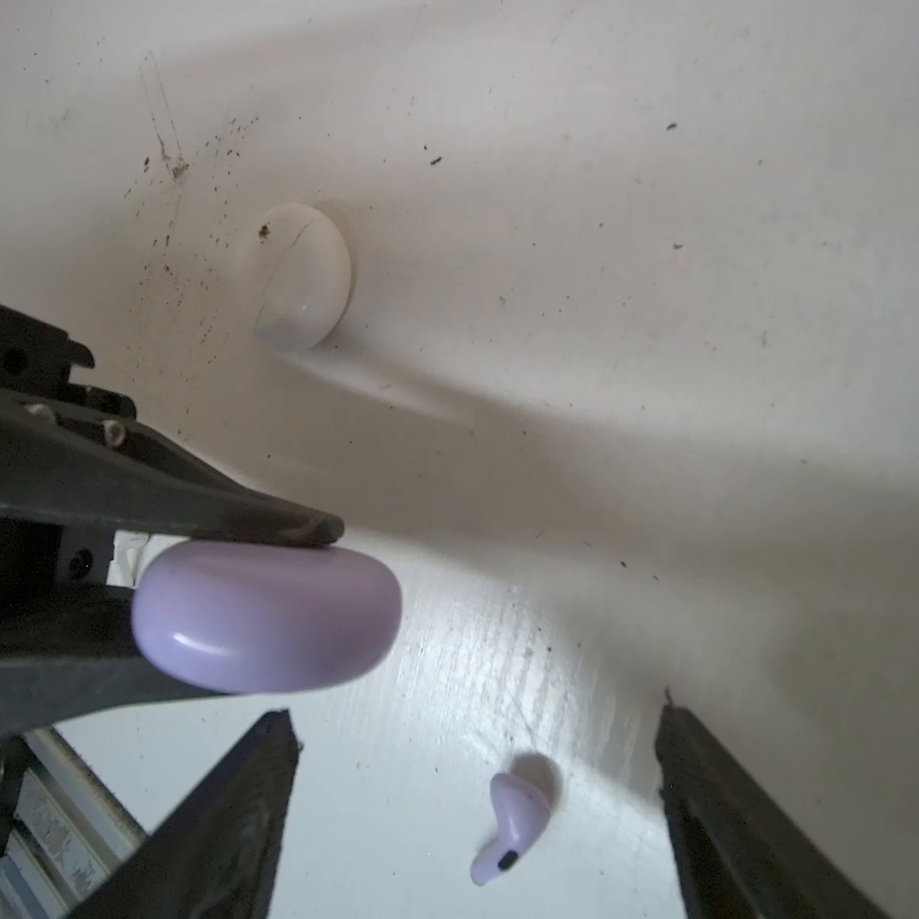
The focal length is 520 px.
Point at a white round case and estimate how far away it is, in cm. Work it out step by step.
Position in the image: (302, 274)
Edges: (241, 277), (352, 277)
Span in pixels = 352 - 241 = 111 px
Physical span ≈ 4.0 cm
Distance = focal length * physical span / span in pixels = 520 * 4.0 / 111 = 18.7 cm
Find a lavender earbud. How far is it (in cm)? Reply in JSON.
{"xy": [512, 819], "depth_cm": 12.9}
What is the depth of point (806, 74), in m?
0.125
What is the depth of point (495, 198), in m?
0.163
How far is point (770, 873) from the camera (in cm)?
5.8
